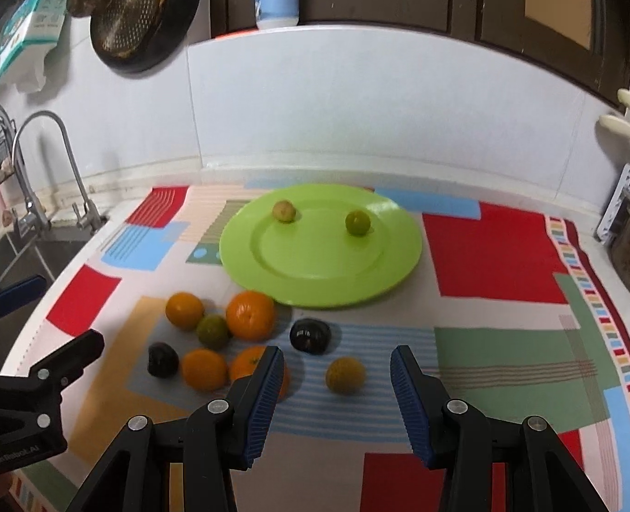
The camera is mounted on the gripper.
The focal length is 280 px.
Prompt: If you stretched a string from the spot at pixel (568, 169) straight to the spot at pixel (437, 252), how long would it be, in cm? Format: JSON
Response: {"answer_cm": 30.3}

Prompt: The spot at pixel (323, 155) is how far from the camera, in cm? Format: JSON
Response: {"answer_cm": 39.2}

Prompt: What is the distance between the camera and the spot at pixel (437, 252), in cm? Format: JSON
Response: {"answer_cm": 30.3}

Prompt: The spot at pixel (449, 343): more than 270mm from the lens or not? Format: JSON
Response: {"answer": false}

